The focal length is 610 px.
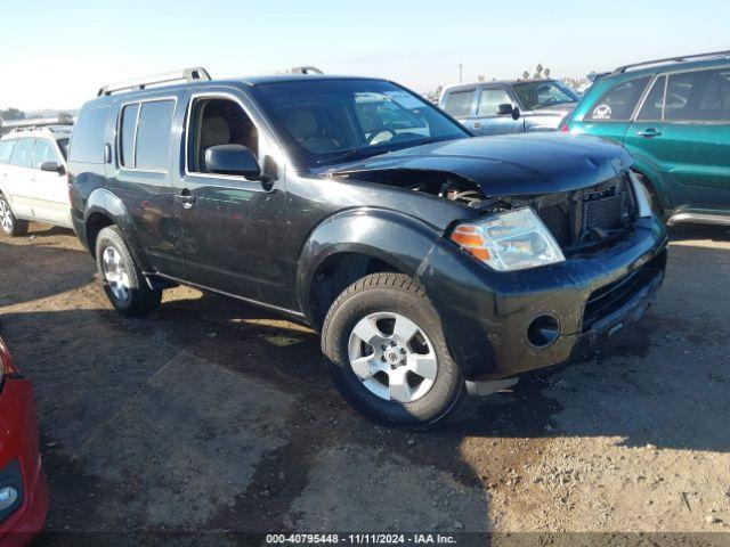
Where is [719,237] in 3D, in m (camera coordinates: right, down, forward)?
(3.69, -0.37, 6.37)

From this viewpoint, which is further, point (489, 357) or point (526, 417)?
point (526, 417)

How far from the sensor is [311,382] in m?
3.86

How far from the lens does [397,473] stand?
9.47 ft

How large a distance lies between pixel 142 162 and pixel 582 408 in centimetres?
349

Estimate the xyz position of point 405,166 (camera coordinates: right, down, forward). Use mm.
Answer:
(199, -525, 3014)

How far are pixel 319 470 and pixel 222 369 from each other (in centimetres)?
144

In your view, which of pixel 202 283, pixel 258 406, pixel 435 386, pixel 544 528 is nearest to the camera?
pixel 544 528

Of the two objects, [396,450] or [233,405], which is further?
[233,405]

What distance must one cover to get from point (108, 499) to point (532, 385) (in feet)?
7.62

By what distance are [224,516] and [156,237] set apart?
2.45 m

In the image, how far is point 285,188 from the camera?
3451 millimetres

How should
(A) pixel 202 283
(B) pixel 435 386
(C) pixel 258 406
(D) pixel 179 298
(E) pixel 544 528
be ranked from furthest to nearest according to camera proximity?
(D) pixel 179 298
(A) pixel 202 283
(C) pixel 258 406
(B) pixel 435 386
(E) pixel 544 528

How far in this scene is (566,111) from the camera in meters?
9.87

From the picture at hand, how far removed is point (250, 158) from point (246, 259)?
657 millimetres

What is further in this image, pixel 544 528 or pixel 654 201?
pixel 654 201

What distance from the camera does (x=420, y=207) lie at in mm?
2861

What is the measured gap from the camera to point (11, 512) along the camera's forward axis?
227 cm

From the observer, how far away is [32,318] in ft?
18.1

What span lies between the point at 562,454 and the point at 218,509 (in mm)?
1626

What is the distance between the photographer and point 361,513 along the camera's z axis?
2.64 metres

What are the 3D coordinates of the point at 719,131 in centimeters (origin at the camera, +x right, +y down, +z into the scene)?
(330, -132, 569)

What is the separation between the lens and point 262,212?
141 inches
